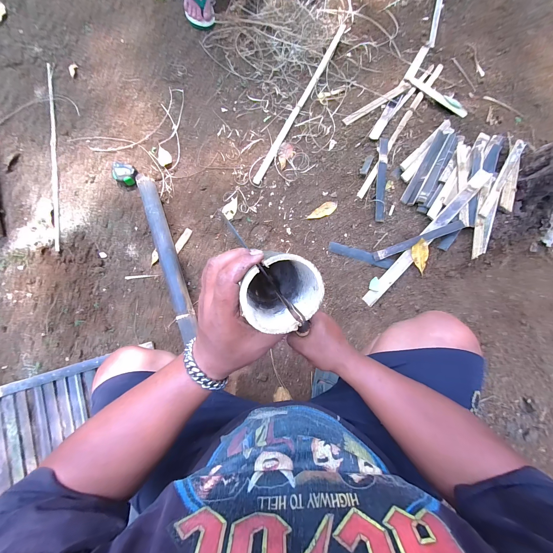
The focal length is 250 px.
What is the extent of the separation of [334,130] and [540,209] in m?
0.63

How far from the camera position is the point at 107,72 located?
2.938 feet

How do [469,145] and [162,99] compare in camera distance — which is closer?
[469,145]

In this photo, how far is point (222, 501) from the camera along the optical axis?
20.8 centimetres

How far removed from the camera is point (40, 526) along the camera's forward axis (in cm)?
19.7

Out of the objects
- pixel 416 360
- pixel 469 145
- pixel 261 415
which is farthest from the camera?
pixel 469 145

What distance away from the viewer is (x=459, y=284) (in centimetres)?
74.2

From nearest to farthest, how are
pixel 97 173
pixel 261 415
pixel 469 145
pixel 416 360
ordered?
pixel 261 415 < pixel 416 360 < pixel 469 145 < pixel 97 173

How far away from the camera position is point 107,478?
0.24 m

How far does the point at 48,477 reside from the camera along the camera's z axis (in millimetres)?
230

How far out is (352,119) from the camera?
0.83m

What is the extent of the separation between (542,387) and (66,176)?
1629 millimetres

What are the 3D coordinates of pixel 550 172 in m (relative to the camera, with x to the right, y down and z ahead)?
(0.659, -0.250, 0.598)

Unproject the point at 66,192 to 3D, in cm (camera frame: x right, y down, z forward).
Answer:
(-70.2, -28.2, 83.4)

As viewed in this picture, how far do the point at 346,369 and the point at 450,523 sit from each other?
19.3 centimetres

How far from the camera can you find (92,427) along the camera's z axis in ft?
0.85

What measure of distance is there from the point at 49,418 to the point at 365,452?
0.91 m

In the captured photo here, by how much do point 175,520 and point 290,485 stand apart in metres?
0.09

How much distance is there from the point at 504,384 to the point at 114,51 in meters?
1.70

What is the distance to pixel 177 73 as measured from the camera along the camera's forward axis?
90.5 centimetres

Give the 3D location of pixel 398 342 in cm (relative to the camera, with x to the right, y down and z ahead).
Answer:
(21.6, 11.7, 44.0)

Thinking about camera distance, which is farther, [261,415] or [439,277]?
[439,277]
